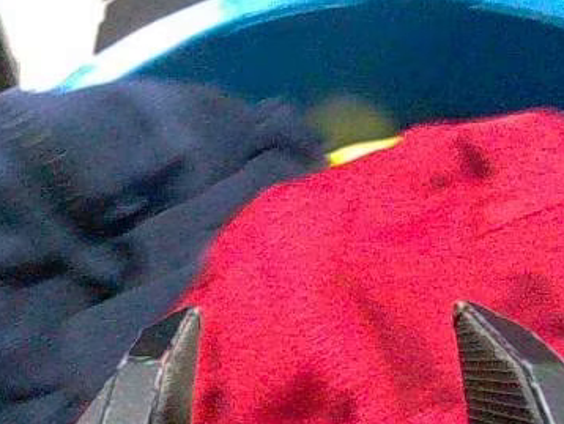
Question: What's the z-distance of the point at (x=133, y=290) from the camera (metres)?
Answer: ~0.19 metres

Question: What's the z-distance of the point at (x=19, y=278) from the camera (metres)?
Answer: ~0.16 metres

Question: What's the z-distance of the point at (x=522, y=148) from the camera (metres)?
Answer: ~0.19 metres

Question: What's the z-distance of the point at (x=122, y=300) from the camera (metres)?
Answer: ~0.18 metres

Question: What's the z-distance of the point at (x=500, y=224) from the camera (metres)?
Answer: ~0.18 metres

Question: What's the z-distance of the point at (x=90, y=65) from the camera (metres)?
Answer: ~0.19 metres

